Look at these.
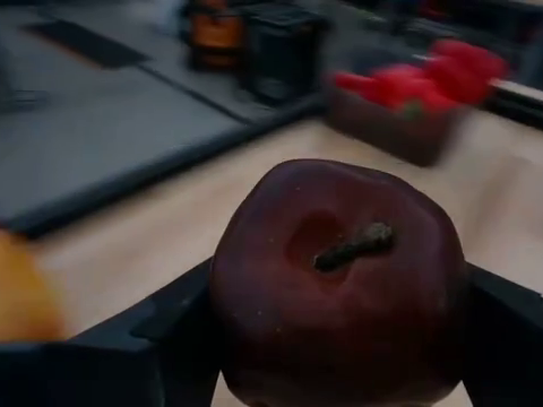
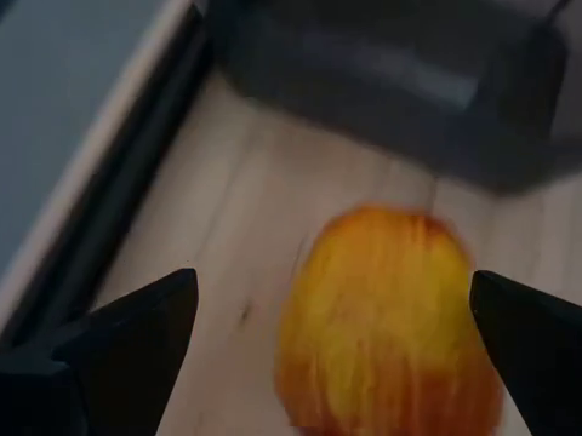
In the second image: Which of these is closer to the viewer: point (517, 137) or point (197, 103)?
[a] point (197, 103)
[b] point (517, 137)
b
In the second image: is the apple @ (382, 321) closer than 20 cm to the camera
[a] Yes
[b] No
a
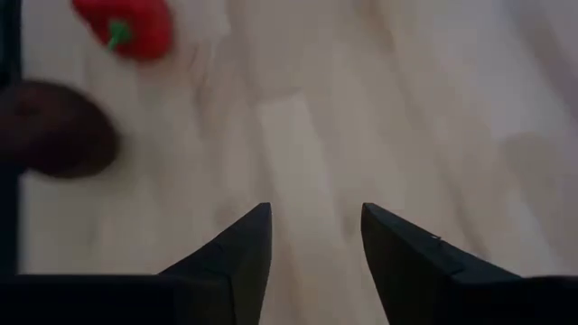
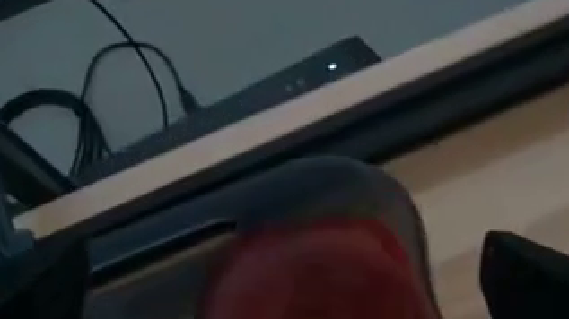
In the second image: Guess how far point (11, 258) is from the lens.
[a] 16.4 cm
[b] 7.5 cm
a
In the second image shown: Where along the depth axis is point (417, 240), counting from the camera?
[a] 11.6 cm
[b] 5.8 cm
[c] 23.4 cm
a
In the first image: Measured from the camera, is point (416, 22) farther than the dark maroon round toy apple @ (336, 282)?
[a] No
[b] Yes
b
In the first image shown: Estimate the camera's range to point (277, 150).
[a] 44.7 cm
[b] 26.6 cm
a
